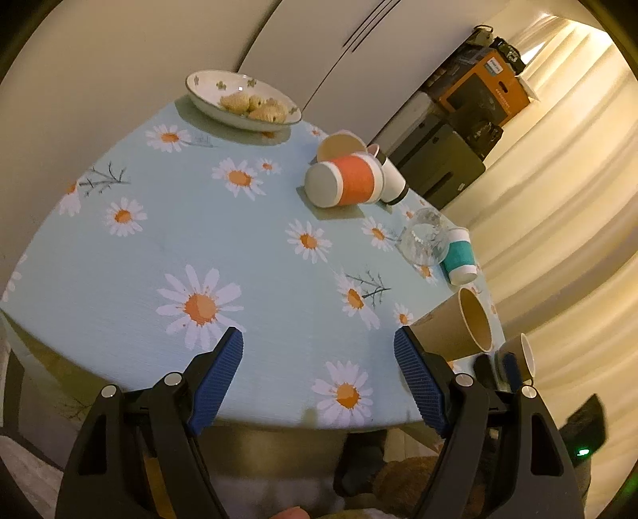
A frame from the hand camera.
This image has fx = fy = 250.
the surface at (190, 351) distance to camera:
5.4 inches
the surface at (349, 466) distance to camera:
18.9 inches
the surface at (222, 302) distance to camera:
6.6 inches
the surface at (356, 62) distance to camera:
42.1 inches
